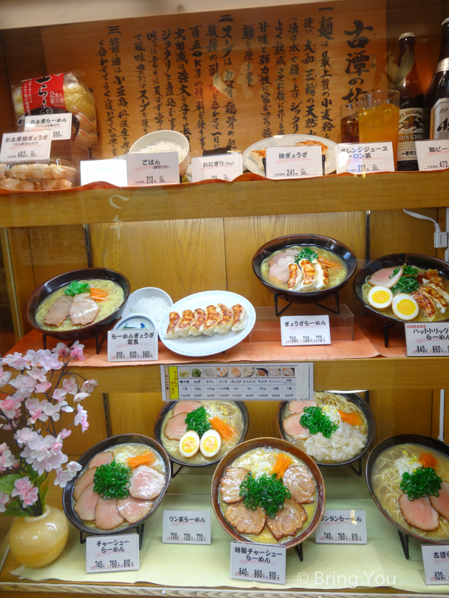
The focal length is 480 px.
Prompt: What would you say the width of the black ramen bowl at pixel (90, 456) is (cm)?
Response: 19.2 centimeters

Prompt: 9 centimeters wide hole, the ramen bowl at pixel (278, 447) pass or not
True or false?
Response: false

Prompt: How long is the white plate under bowl at pixel (214, 340) please (cm)?
Response: I make the white plate under bowl at pixel (214, 340) about 17.5 centimeters.

Prompt: How long is it, the beer bottle at pixel (409, 105) (cm)?
Response: 25.0 centimeters.

Prompt: Which is bigger in real life, the packaged noodle or the bowl of noodles at pixel (304, 267)?
Response: It'd be the bowl of noodles.

